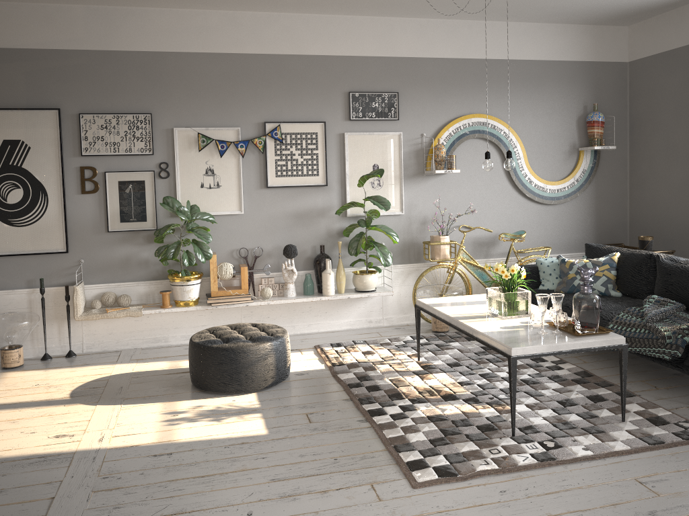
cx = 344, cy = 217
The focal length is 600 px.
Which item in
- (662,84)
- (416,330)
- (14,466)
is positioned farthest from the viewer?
(662,84)

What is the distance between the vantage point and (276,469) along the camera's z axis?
2969 millimetres

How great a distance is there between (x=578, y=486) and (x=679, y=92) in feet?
14.5

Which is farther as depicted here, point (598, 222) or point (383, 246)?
point (598, 222)

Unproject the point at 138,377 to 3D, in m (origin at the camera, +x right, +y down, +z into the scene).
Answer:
(-1.56, 1.21, 4.50)

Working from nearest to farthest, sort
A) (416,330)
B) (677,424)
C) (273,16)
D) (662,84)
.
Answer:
(677,424) < (416,330) < (273,16) < (662,84)

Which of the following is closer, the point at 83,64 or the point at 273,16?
the point at 83,64

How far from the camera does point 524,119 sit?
613 cm

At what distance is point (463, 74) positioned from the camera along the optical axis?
594 cm

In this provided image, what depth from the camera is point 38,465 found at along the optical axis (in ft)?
10.2

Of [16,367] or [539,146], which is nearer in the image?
[16,367]

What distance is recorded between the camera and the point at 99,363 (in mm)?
4862

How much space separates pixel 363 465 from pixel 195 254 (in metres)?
2.64

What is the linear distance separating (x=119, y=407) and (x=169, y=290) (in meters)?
1.42

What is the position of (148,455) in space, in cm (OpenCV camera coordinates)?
(-104, 127, 317)

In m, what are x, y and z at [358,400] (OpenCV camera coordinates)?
(0.09, 1.18, 3.83)

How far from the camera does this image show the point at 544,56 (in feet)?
20.2

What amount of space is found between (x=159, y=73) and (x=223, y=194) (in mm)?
1199

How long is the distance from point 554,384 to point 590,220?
9.39ft

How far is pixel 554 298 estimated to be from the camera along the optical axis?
3.45 metres

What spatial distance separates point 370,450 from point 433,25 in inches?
165

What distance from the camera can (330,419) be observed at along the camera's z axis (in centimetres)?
358

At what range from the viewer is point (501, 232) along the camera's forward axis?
20.1ft
